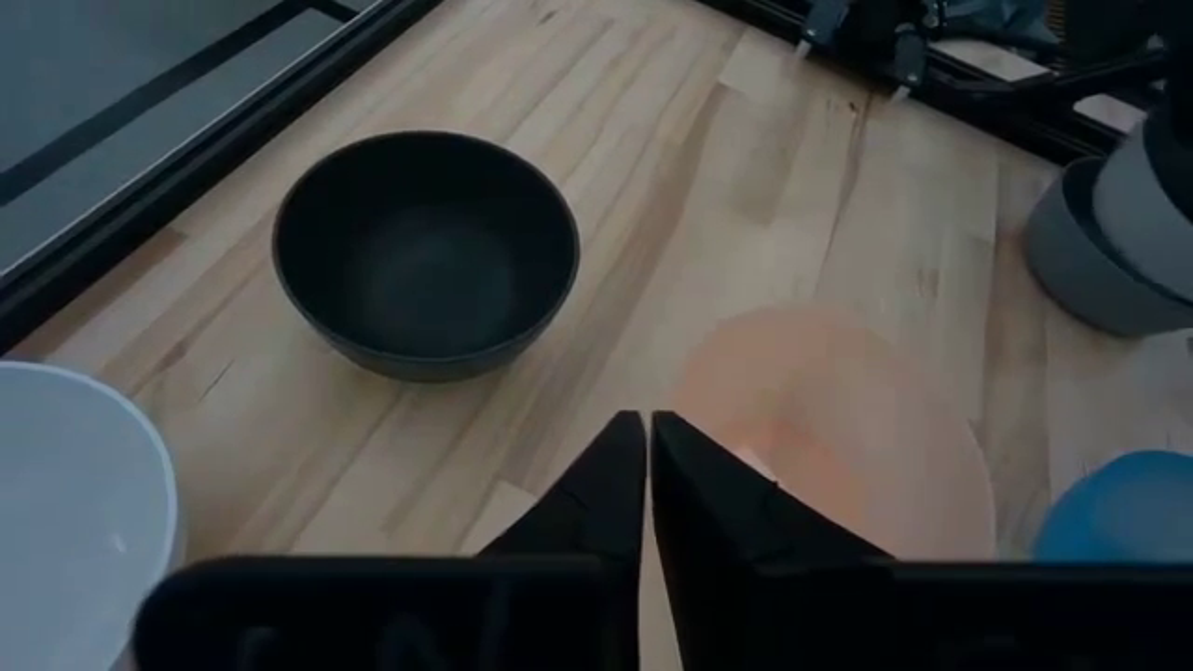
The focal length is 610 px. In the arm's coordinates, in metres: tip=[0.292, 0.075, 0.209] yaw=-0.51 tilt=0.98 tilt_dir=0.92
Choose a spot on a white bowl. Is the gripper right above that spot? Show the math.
White bowl: at (88, 492)
Going straight down, the gripper lands at: (533, 645)
Error right in the image ≈ -0.208 m
Error up in the image ≈ 0.054 m
Image right, in the arm's axes = (cos(yaw), sin(yaw)) = (cos(-0.51), sin(-0.51)) = (0.873, -0.488)
Image up, in the arm's axes = (-sin(yaw), cos(yaw)) = (0.488, 0.873)
Move = error right × image right + error up × image up = -0.208 × (0.873, -0.488) + 0.054 × (0.488, 0.873) = (-0.155, 0.149) m
Target = tip + move = (0.292, 0.075) + (-0.155, 0.149) = (0.137, 0.224) m
Length of the move = √((-0.155)² + 0.149²) = 0.215 m
Lined up (within 0.02 m)? 0.215 ≥ 0.02, so no
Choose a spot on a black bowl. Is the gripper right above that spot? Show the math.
Black bowl: at (429, 239)
Going straight down, the gripper lands at: (533, 645)
Error right in the image ≈ -0.081 m
Error up in the image ≈ 0.214 m
Image right, in the arm's axes = (cos(yaw), sin(yaw)) = (cos(-0.51), sin(-0.51)) = (0.873, -0.488)
Image up, in the arm's axes = (-sin(yaw), cos(yaw)) = (0.488, 0.873)
Move = error right × image right + error up × image up = -0.081 × (0.873, -0.488) + 0.214 × (0.488, 0.873) = (0.034, 0.226) m
Target = tip + move = (0.292, 0.075) + (0.034, 0.226) = (0.326, 0.301) m
Length of the move = √(0.034² + 0.226²) = 0.229 m
Lined up (within 0.02 m)? 0.229 ≥ 0.02, so no
